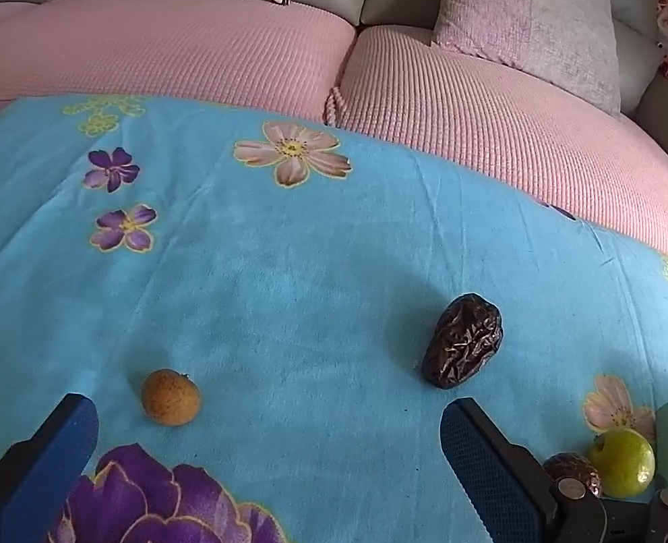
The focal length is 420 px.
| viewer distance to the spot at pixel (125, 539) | 12 centimeters |
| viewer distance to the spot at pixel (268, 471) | 16 centimeters |
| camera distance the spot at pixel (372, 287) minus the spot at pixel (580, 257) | -7 centimeters |
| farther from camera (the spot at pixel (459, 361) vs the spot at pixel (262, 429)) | The spot at pixel (459, 361) |
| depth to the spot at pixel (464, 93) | 49 centimeters |
